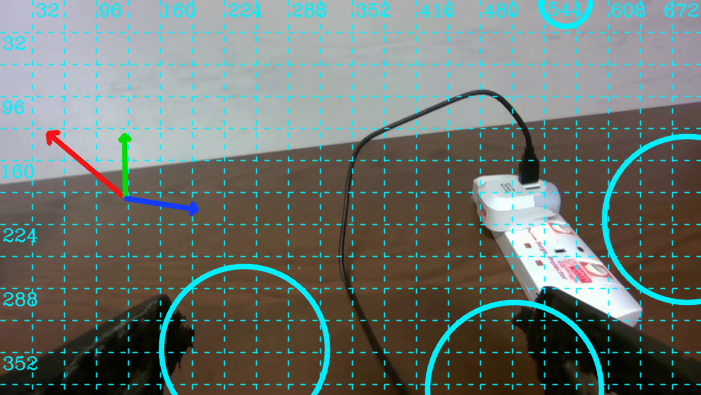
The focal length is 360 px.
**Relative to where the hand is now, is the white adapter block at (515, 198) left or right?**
right

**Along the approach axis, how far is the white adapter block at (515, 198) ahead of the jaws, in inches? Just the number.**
8.8

